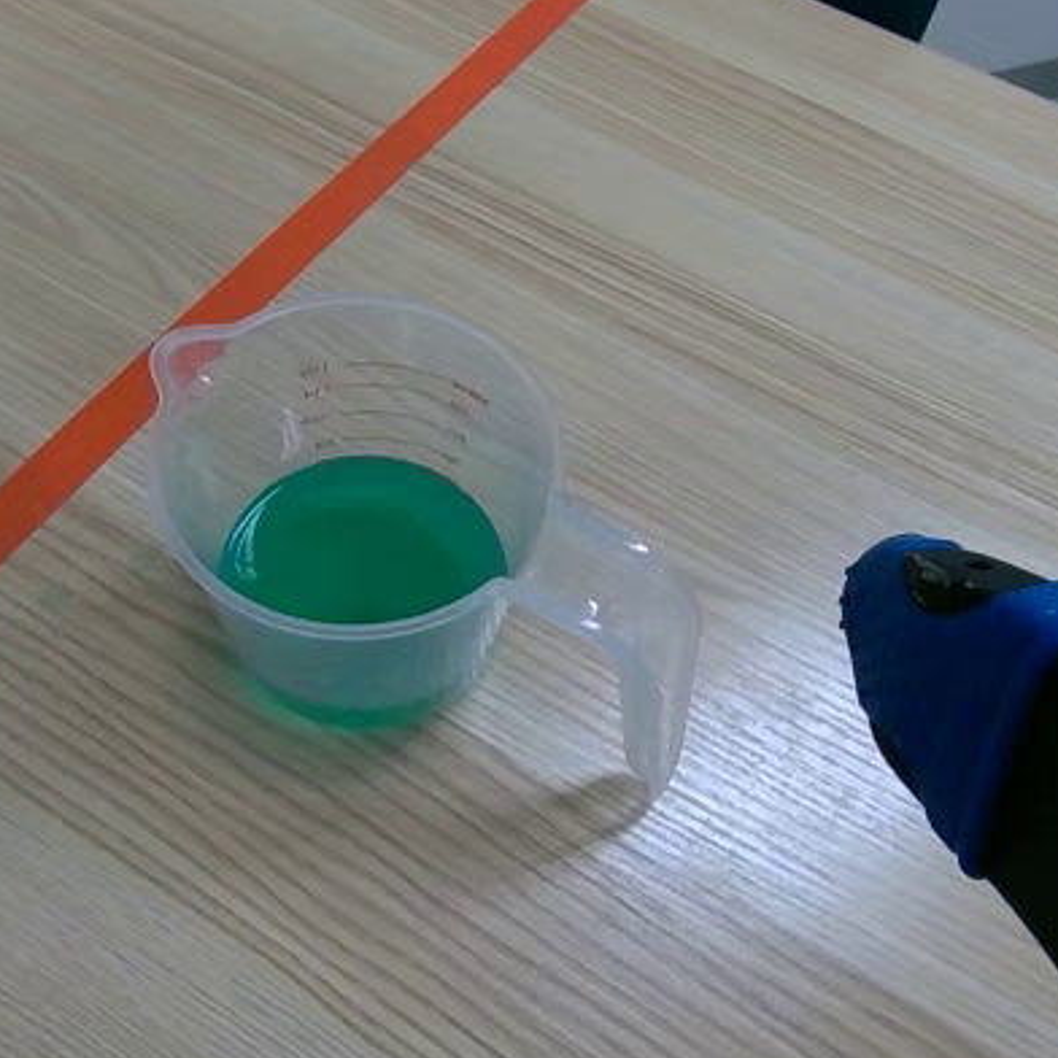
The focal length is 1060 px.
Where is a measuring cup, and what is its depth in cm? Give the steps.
Pixel: (298, 387)
Endpoints: (375, 710), (473, 328)
Span in pixels = sqrt((473 - 375)**2 + (710 - 328)**2) = 394 px
Physical span ~ 9.7 cm
Distance = focal length * physical span / span in pixels = 1060 * 9.7 / 394 = 26.1 cm
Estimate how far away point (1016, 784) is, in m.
0.091
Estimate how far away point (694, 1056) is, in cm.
25.3
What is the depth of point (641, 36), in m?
0.459
